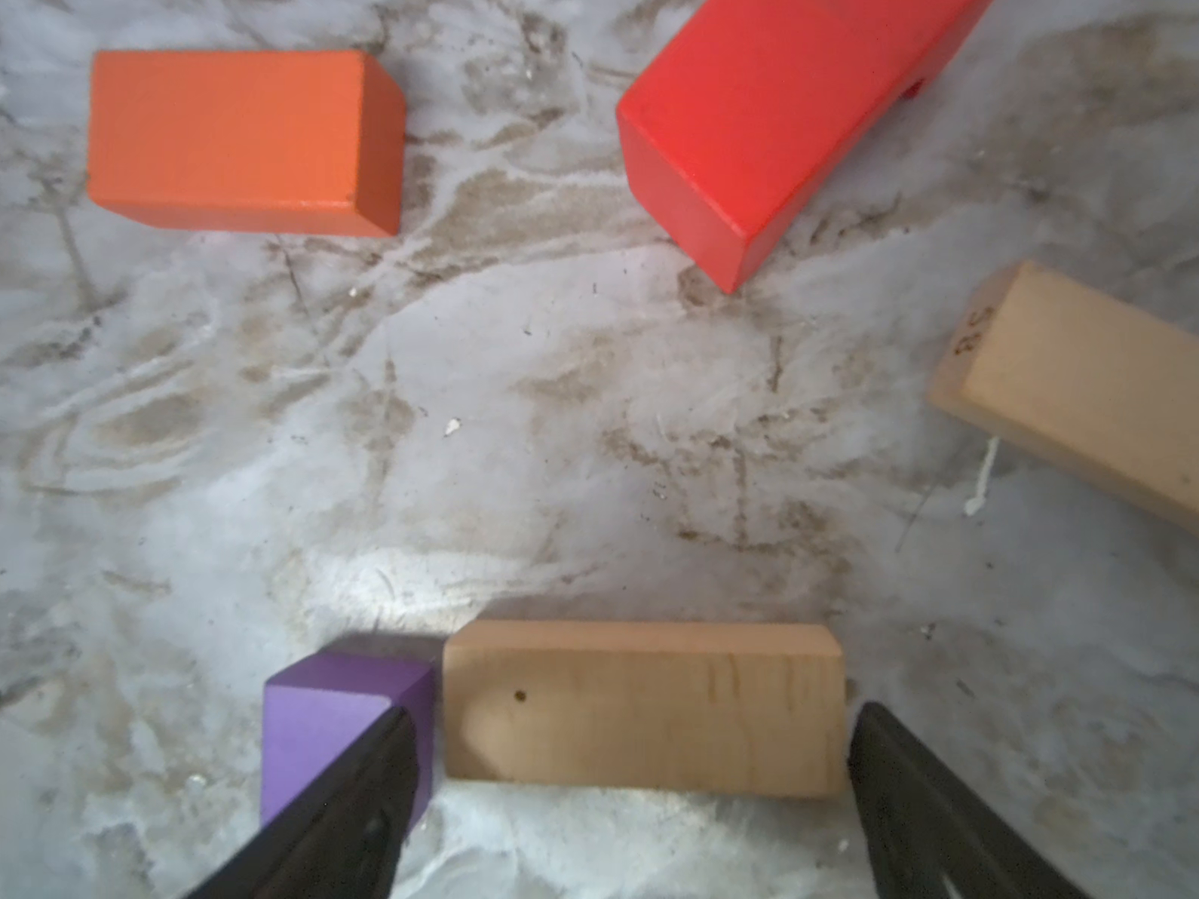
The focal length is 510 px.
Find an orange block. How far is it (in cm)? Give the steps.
Location: (231, 139)
Opposite edges: (89, 133), (403, 145)
Apparent span = √((403 − 89)² + (145 − 133)²) = 314 px
Real span ≈ 6.2 cm
Distance = focal length × real span ÷ apparent span = 510 × 6.2 ÷ 314 = 10.1 cm
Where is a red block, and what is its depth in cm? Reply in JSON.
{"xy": [779, 74], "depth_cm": 7.5}
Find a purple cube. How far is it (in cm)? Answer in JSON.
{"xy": [326, 696], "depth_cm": 9.9}
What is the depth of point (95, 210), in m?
0.12
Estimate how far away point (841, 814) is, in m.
0.10
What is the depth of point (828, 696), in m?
0.09
